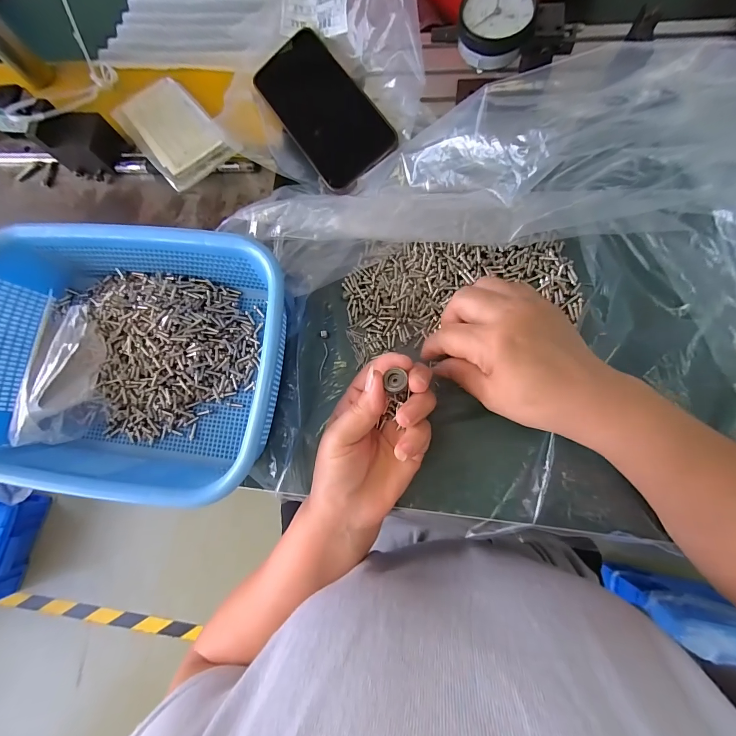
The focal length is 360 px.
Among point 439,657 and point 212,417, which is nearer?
point 439,657

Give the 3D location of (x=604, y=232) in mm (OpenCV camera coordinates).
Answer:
(201, -115, 302)

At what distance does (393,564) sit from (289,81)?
0.452 meters

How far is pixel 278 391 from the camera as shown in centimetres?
32.5

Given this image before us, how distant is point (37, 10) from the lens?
478 mm

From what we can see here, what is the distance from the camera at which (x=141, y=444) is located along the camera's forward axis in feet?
1.092

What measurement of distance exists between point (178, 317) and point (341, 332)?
0.146m

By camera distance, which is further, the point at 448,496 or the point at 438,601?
the point at 448,496

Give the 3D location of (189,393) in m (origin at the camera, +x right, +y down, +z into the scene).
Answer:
(-0.164, 0.023, 0.327)

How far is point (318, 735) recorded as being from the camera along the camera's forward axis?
16.2 cm

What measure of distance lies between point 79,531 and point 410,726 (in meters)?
1.547

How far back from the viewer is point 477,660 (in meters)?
0.182

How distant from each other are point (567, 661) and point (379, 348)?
235 millimetres

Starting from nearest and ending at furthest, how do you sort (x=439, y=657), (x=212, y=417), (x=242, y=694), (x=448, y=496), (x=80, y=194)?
(x=439, y=657)
(x=242, y=694)
(x=448, y=496)
(x=212, y=417)
(x=80, y=194)

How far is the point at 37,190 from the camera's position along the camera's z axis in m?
0.378

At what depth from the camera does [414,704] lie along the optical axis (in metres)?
0.167

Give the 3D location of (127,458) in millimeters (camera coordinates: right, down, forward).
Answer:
(-220, 83, 326)

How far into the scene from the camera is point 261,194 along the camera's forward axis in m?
0.348

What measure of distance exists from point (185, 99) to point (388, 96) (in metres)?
0.210

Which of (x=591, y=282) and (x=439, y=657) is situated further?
(x=591, y=282)

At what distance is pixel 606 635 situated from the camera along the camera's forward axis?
0.188 metres

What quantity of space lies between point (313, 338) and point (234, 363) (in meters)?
0.077

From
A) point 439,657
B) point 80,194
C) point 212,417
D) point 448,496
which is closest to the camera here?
point 439,657
